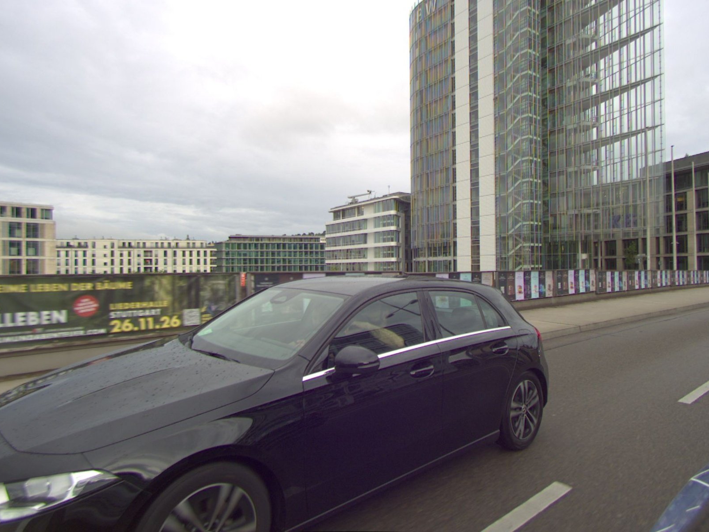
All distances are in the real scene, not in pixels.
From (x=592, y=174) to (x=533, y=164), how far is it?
11.2 m

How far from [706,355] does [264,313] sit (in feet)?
25.4

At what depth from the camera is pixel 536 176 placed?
7653 centimetres

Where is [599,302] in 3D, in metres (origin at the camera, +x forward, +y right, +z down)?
(16.23, 8.97, 1.28)

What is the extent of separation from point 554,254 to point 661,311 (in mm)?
70922

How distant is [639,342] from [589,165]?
76.7m

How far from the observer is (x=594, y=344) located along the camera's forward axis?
27.9 feet

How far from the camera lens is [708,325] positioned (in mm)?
11226

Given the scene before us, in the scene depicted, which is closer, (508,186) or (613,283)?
(613,283)

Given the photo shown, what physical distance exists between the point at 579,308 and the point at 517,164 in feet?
233

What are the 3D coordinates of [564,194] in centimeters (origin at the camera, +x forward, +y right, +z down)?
(7802, 3718, -1219)

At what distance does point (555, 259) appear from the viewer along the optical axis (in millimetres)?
79940

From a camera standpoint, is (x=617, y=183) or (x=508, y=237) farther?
(x=508, y=237)

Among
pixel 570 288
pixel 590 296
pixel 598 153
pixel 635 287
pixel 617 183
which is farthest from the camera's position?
pixel 598 153

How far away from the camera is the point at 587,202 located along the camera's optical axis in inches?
3053

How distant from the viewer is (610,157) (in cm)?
7150

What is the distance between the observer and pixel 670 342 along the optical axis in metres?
8.74

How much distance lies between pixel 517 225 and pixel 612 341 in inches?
2916

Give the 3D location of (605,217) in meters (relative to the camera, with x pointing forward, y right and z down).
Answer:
(76.25, 43.44, -8.17)

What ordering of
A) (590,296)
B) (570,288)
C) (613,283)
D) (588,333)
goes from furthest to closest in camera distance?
(613,283) → (590,296) → (570,288) → (588,333)

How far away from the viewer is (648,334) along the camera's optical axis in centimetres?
972

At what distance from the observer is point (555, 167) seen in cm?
7901

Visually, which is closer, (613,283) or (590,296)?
(590,296)
